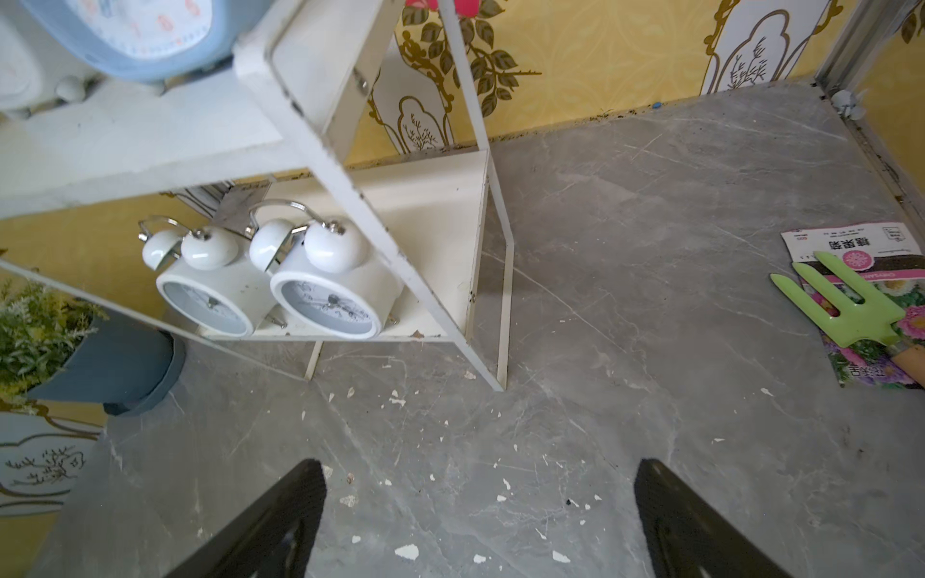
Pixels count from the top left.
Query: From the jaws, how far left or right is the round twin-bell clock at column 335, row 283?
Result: Something like 3.6 inches to the left.
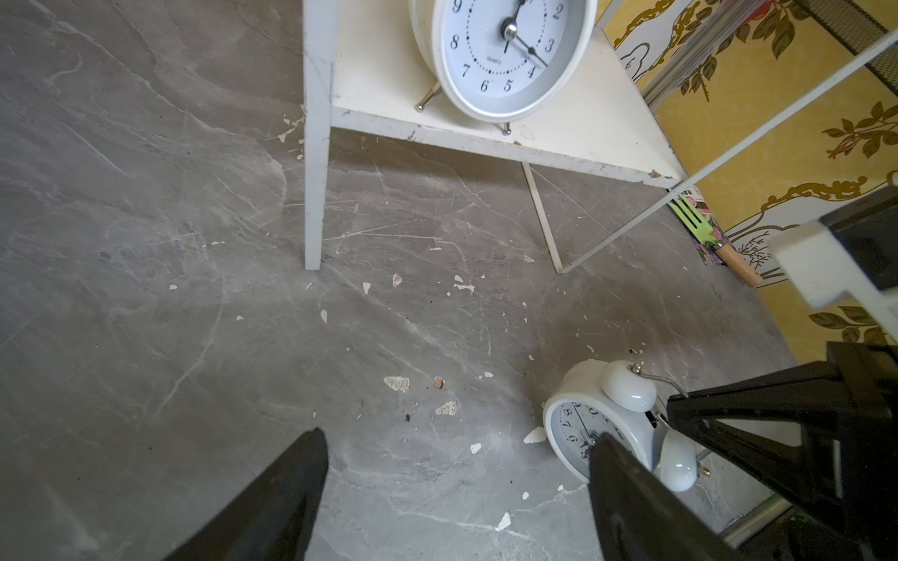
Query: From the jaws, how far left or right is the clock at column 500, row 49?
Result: Something like 0.9 inches to the right.
